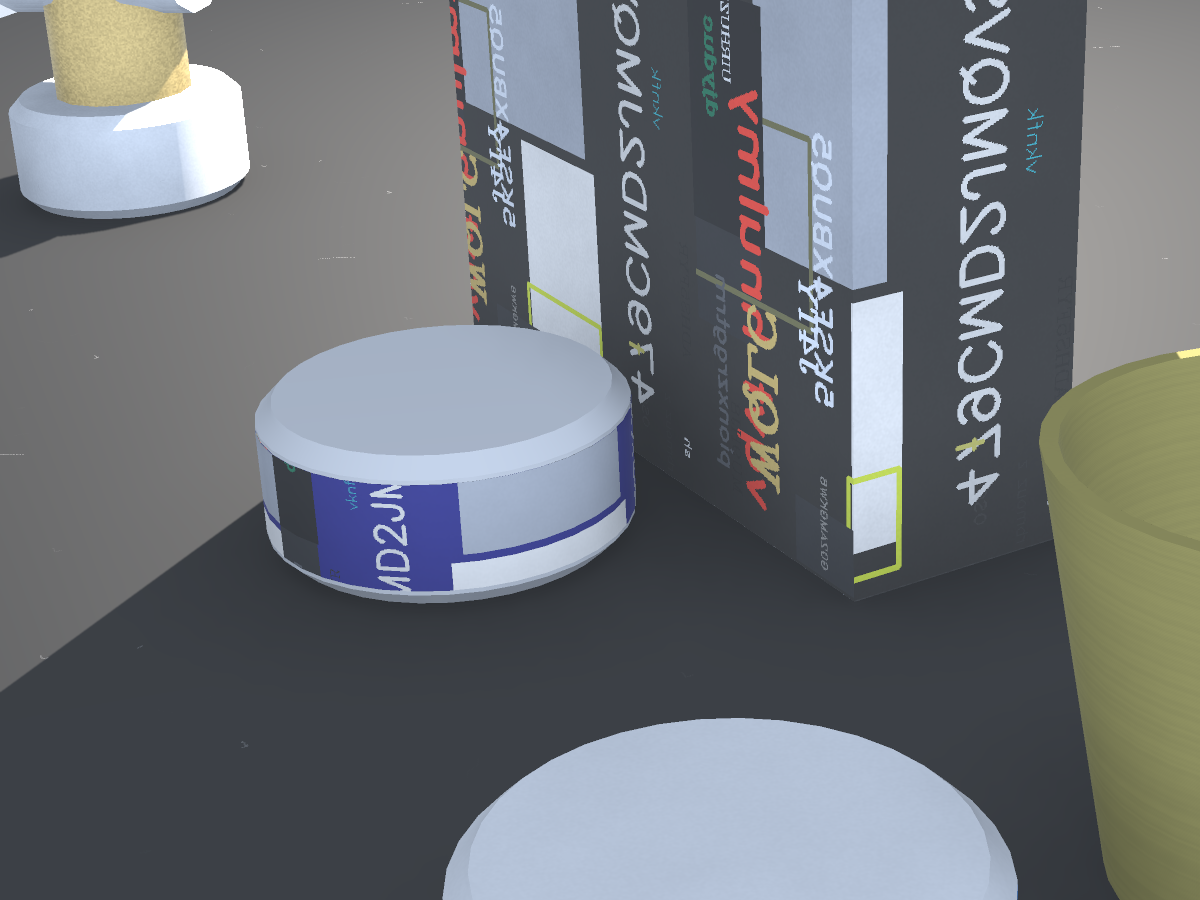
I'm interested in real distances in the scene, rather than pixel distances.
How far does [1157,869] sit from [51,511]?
0.949 feet

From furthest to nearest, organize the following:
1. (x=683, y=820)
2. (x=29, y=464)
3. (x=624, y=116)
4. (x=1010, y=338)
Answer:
(x=29, y=464) > (x=624, y=116) > (x=1010, y=338) > (x=683, y=820)

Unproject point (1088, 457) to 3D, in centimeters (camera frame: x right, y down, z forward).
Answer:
(8.1, 0.1, 37.5)

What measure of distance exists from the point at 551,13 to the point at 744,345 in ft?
0.336

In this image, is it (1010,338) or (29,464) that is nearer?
(1010,338)

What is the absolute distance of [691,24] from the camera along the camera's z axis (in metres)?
0.479

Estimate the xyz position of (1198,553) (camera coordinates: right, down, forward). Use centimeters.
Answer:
(8.5, 1.5, 32.0)

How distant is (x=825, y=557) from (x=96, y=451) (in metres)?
0.199

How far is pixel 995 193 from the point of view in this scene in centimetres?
45.7

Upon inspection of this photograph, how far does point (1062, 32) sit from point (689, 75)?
81 mm

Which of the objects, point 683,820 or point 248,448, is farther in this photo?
point 248,448

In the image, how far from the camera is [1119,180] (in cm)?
73.4

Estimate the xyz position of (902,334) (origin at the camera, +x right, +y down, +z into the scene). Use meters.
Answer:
(0.062, -0.023, 0.457)

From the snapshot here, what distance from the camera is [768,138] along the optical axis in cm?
46.2

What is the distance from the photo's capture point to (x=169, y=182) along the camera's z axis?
0.745 m

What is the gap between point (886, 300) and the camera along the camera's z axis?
452mm

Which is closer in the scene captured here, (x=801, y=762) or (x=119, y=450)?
(x=801, y=762)

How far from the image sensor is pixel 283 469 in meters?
0.486

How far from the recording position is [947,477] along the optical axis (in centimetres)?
47.7

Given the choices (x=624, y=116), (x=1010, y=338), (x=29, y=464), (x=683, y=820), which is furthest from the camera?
(x=29, y=464)

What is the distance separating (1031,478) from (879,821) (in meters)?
0.166

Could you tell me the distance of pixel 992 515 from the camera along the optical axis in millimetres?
487

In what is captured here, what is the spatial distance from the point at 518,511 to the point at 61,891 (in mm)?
130
